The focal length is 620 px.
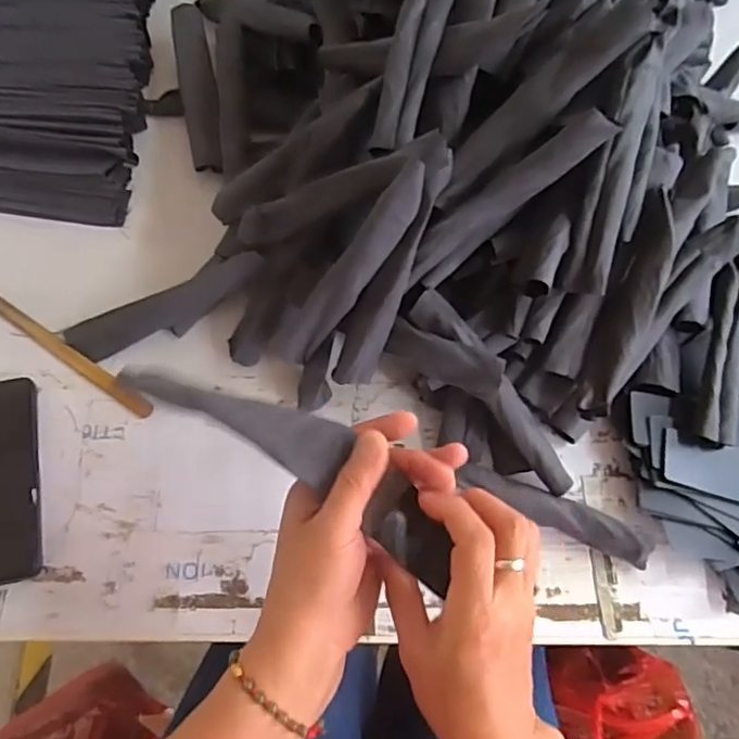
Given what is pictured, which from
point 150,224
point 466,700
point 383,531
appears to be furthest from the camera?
point 150,224

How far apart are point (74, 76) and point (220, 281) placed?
0.258m

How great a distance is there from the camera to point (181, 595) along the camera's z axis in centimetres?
46.5

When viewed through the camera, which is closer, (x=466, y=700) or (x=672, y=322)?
(x=466, y=700)

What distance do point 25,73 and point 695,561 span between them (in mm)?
732

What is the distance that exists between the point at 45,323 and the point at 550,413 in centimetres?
44.2

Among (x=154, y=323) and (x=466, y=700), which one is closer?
(x=466, y=700)

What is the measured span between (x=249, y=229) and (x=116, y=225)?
167 millimetres

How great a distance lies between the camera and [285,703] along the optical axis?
0.321 metres

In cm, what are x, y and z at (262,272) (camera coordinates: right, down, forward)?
(-9.1, -8.0, 51.8)

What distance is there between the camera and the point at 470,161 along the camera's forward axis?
18.55 inches

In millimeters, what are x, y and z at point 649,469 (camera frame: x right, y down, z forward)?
(224, 81, 512)

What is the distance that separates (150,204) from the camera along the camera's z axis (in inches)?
23.70

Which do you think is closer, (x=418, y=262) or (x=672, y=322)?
(x=418, y=262)

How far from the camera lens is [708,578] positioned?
50.2 cm

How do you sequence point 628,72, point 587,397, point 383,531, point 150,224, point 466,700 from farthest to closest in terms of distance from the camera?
point 150,224, point 587,397, point 628,72, point 383,531, point 466,700

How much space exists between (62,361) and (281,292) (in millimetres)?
202

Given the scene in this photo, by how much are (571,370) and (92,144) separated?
476mm

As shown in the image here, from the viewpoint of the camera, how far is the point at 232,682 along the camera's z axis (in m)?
0.322

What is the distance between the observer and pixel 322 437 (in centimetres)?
35.7

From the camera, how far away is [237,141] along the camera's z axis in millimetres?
610

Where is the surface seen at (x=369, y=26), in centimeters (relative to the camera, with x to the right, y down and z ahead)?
(-0.1, -30.1, 55.4)

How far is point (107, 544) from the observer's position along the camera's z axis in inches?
18.61
